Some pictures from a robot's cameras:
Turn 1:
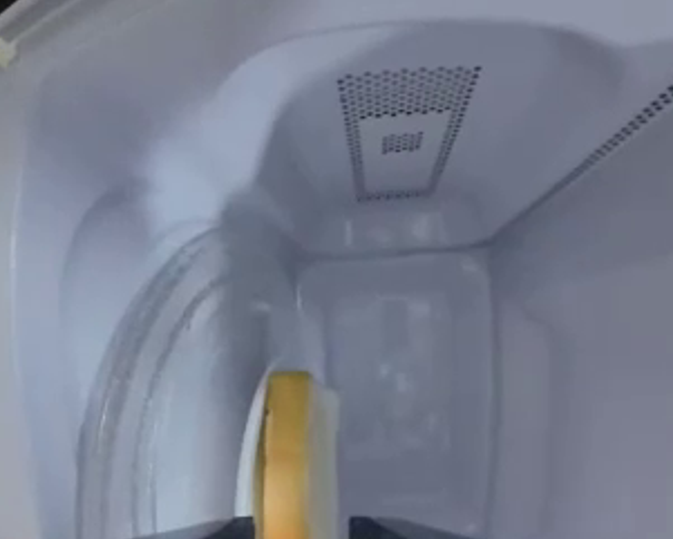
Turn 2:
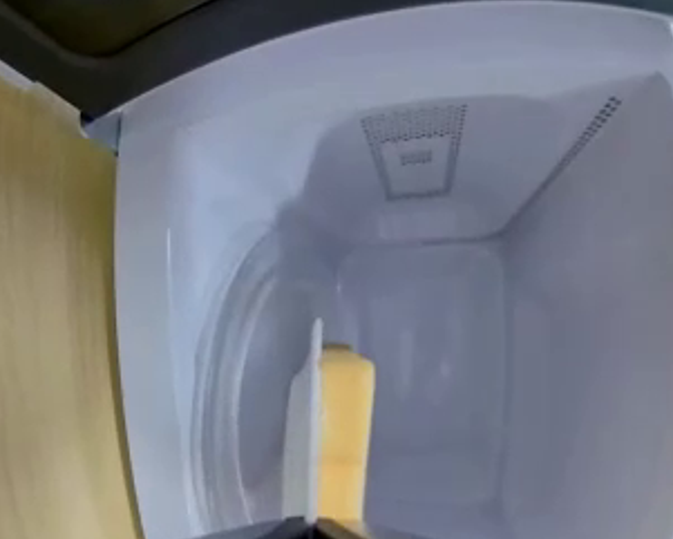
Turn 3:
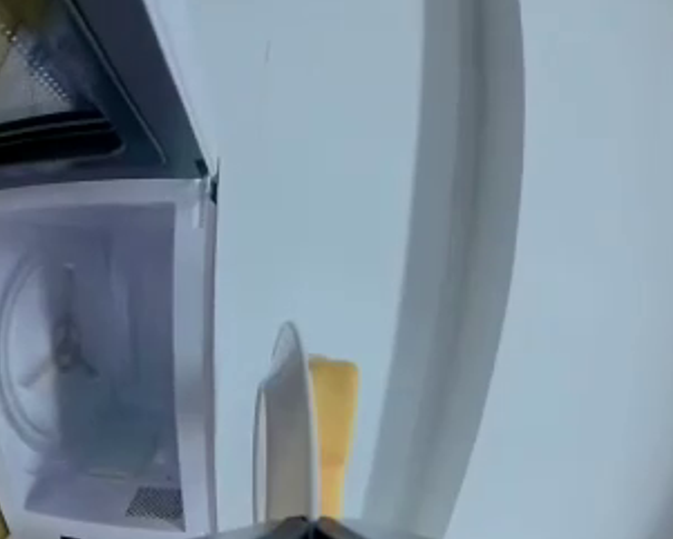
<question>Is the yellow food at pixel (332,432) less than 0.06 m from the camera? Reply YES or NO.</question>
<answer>NO</answer>
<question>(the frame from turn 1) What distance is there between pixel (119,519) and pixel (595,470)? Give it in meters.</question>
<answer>0.234 m</answer>
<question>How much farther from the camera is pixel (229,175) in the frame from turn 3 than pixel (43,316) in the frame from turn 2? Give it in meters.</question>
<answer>0.589 m</answer>
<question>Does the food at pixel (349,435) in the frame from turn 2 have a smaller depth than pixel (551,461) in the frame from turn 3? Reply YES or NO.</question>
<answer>YES</answer>
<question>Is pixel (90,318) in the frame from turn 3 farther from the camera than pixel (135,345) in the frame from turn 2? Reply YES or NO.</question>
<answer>YES</answer>
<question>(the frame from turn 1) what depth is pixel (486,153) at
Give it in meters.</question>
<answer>0.186 m</answer>
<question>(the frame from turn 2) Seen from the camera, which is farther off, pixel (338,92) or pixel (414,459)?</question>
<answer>pixel (414,459)</answer>
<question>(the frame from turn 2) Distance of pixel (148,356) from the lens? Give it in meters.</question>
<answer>0.114 m</answer>
